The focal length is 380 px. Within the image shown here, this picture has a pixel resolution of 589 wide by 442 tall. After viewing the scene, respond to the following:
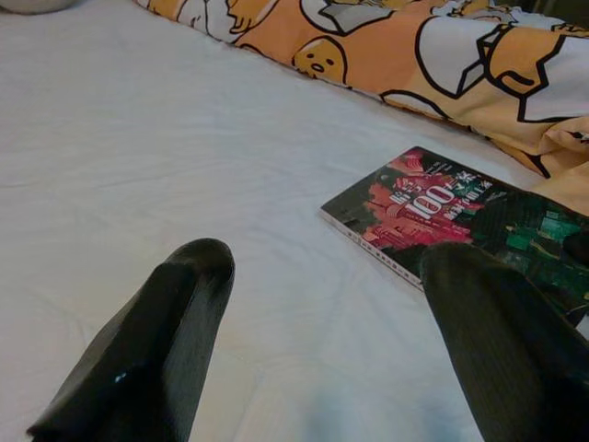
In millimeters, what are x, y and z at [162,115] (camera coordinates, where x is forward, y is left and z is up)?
(481, 177, 135)

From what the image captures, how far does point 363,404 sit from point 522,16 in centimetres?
85.3

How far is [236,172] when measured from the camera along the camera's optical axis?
390 millimetres

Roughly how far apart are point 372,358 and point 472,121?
0.300 metres

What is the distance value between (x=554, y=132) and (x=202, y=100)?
41.8cm

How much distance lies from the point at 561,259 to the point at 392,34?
337 mm

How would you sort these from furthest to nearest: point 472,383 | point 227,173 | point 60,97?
point 60,97 > point 227,173 > point 472,383

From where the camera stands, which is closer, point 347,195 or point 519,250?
point 519,250

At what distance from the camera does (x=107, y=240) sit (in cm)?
32.0

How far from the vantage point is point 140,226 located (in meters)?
0.333

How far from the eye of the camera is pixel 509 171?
1.248ft

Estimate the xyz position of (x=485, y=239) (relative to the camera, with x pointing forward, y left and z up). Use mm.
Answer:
(290, -148, -16)

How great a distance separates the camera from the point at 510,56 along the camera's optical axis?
38.1cm

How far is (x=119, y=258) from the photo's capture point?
0.306 meters

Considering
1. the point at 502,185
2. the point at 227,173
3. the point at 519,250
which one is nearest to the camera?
the point at 519,250

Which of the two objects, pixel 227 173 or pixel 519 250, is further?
pixel 227 173

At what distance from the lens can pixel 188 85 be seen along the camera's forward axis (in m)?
0.547

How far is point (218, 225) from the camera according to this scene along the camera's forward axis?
333 millimetres

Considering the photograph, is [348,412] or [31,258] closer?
[348,412]

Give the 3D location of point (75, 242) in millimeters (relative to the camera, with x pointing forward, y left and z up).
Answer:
(319, 194, -21)

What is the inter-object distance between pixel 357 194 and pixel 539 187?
16.7 cm

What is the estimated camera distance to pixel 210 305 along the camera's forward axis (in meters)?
0.085

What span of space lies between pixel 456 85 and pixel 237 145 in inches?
10.13
